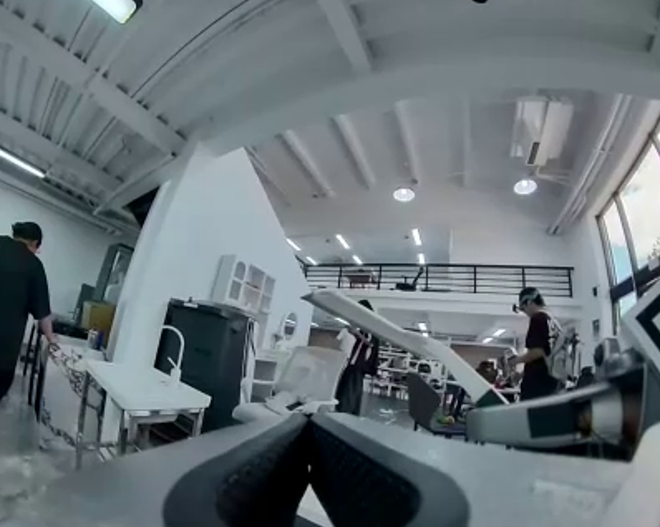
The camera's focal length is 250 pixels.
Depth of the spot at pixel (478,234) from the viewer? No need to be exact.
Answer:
645 centimeters.
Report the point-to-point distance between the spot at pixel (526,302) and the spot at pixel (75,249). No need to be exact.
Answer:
592 centimeters.
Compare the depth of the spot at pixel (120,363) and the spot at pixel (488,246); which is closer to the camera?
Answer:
The spot at pixel (120,363).
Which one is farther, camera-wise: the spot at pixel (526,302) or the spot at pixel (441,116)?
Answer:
The spot at pixel (441,116).
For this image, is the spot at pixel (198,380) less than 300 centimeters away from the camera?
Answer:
Yes.
